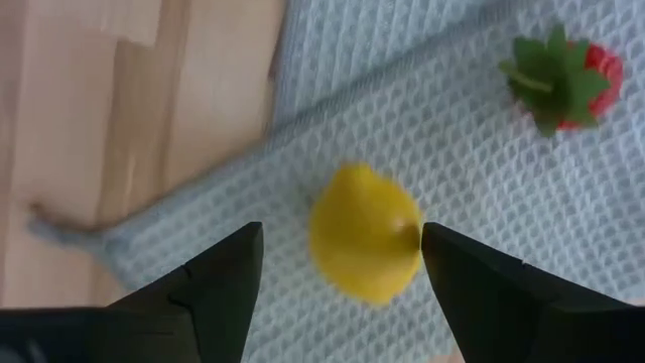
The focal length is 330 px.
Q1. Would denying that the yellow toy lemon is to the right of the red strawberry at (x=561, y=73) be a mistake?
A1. no

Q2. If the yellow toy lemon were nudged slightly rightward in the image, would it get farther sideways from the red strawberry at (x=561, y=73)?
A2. no

